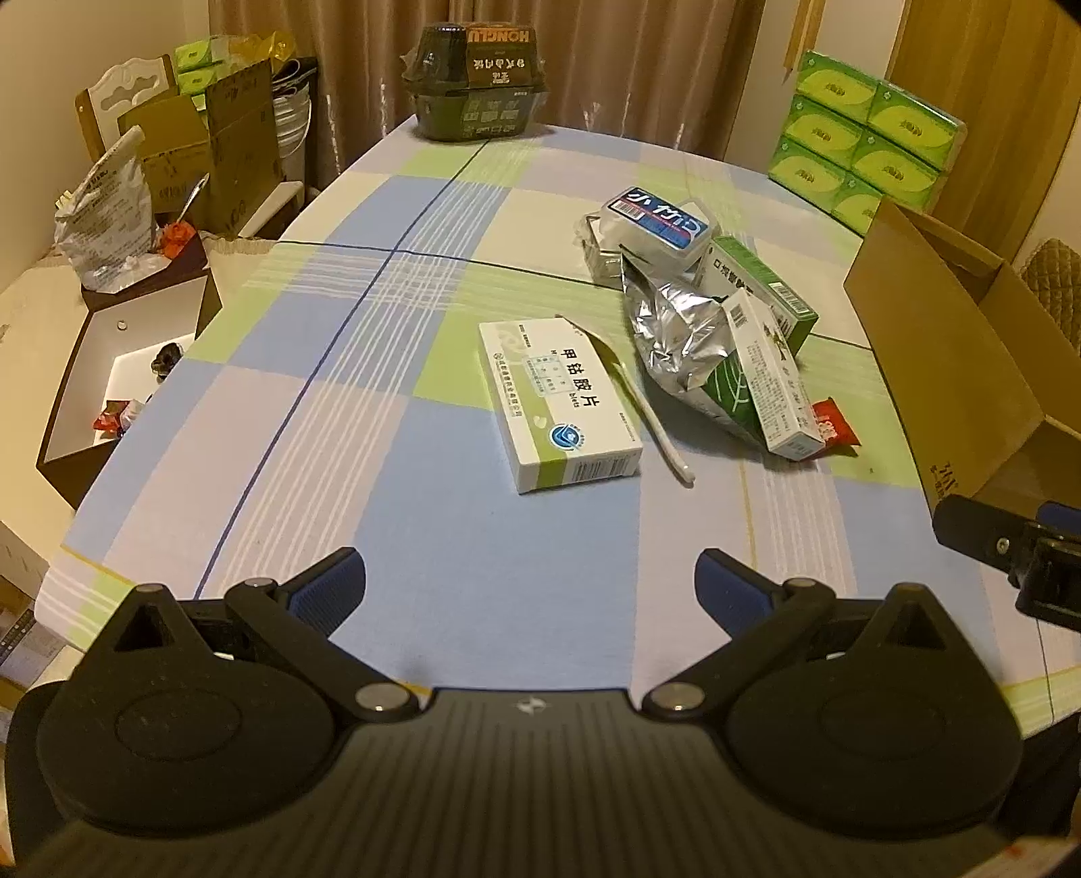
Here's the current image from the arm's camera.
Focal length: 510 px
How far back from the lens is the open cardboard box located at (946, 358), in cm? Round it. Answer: Looks like 29 centimeters.
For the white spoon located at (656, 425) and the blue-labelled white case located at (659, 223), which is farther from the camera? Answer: That would be the blue-labelled white case.
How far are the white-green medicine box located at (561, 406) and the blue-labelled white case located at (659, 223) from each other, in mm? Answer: 198 millimeters
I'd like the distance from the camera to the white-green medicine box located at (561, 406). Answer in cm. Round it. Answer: It's 29 centimeters away.
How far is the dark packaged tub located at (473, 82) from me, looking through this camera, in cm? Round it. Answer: Approximately 54 centimeters.
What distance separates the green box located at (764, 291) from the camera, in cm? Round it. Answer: The camera is 36 centimeters from the green box located at (764, 291).
